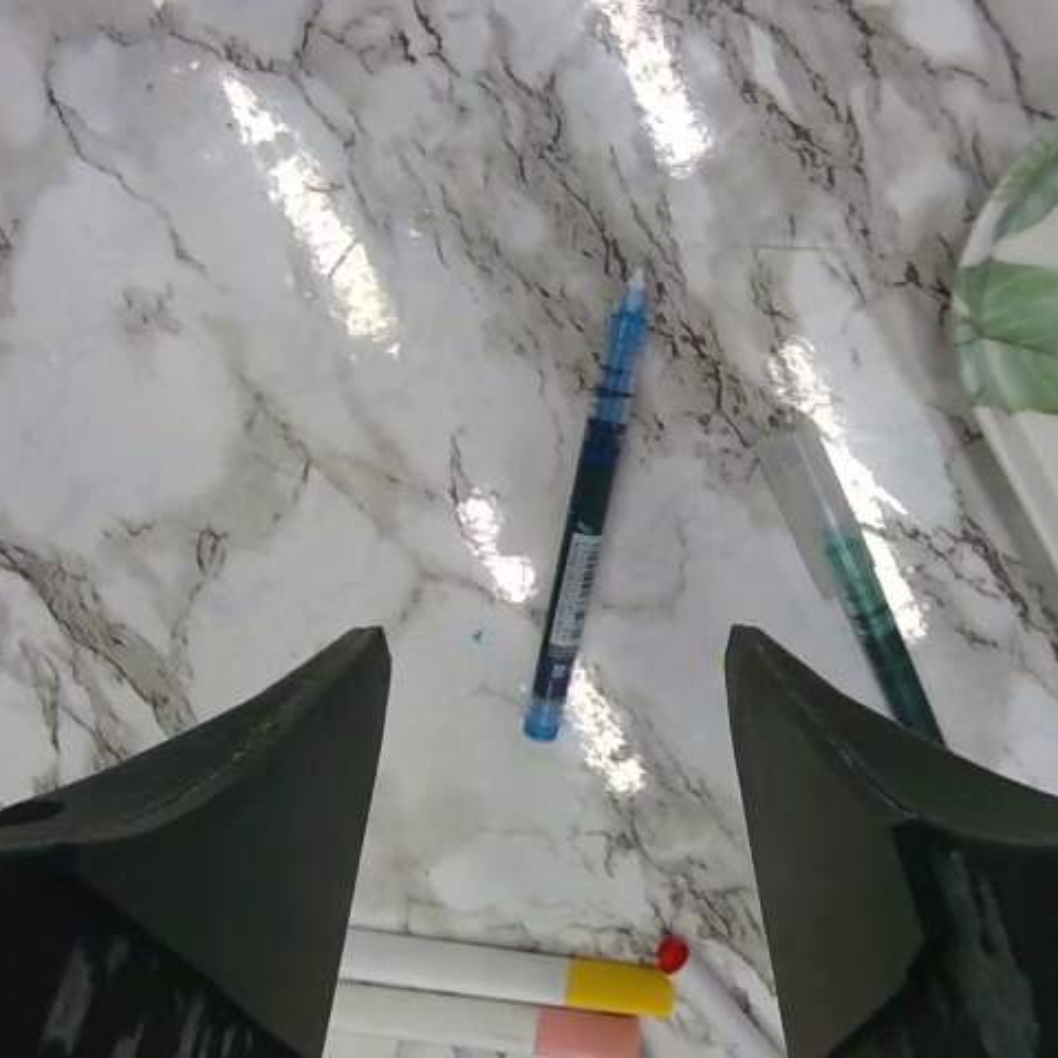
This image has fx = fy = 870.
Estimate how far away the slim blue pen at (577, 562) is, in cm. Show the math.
Physical span ≈ 11.9 cm
Opposite edges: (540, 739), (639, 269)
Apparent span = √((639 - 540)² + (739 - 269)²) = 480 px
Distance = focal length × physical span / apparent span = 870 × 11.9 / 480 = 21.6 cm
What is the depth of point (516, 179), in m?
0.197
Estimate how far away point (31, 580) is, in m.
0.234
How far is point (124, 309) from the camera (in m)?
0.212
